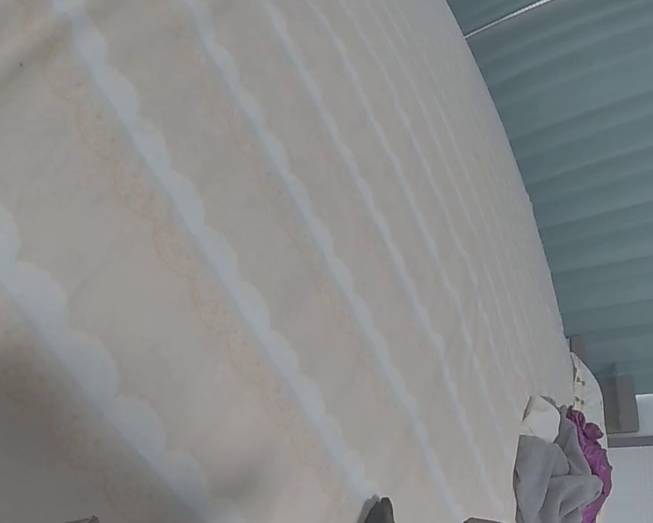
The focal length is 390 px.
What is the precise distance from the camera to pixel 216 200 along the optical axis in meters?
0.181

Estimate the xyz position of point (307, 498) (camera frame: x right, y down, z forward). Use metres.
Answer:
(-0.008, 0.119, 0.175)

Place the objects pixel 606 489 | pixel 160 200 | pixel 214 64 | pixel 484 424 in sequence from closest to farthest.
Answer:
pixel 160 200 < pixel 214 64 < pixel 484 424 < pixel 606 489

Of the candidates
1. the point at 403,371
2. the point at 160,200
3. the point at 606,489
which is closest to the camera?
the point at 160,200

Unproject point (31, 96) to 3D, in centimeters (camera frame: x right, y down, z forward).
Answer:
(-10.8, -6.8, 12.1)

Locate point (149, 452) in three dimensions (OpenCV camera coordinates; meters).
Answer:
(-0.064, 0.068, 0.121)

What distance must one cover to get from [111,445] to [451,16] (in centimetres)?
136.5

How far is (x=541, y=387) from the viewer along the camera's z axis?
71.4 centimetres

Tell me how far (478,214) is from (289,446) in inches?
19.05

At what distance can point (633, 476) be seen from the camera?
113.9 cm

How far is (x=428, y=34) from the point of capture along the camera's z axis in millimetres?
686

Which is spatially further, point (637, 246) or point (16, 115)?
point (637, 246)

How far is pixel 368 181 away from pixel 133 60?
188mm

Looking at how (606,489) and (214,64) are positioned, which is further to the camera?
(606,489)

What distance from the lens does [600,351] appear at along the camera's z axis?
5.266 ft

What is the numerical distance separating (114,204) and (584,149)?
1.614 meters

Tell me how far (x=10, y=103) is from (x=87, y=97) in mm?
32

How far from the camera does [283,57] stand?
0.259 meters

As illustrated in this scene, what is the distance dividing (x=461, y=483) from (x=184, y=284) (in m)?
0.322

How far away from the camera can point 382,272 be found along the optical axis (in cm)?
28.7

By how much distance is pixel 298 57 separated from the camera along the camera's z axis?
274 mm

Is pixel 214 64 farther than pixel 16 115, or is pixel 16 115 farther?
pixel 214 64

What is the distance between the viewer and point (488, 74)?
1.366 metres
